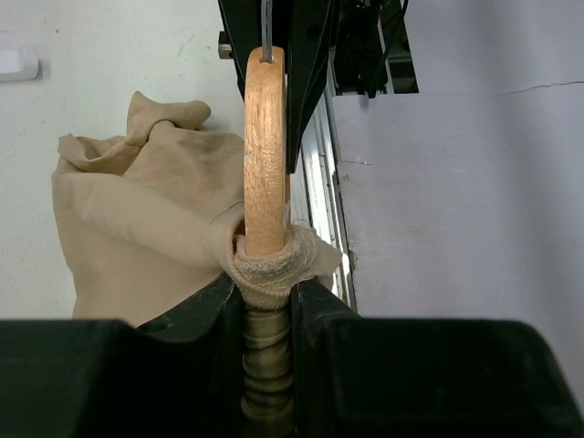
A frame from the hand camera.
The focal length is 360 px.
The depth of the point at (57, 299) is 0.398 m.
The point at (472, 297) is at a depth of 0.431 m.
The scene depth at the point at (16, 34) is 0.458 m.
